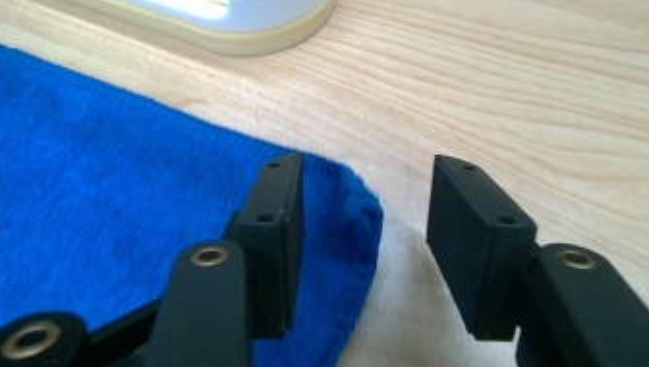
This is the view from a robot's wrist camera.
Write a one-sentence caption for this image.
A black robotic gripper opens over the corner of a blue cloth on a wooden surface.
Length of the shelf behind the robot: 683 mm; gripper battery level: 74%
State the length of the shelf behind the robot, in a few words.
683 mm
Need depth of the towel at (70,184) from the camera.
12.7 centimeters
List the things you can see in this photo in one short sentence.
A blue cloth, two black gripper fingers, a light wooden surface and part of a pale object with a rounded edge are in view.
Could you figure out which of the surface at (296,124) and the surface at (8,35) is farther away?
the surface at (8,35)
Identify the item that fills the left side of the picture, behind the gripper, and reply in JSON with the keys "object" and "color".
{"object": "cloth", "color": "blue"}
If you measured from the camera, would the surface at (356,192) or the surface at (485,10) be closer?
the surface at (356,192)
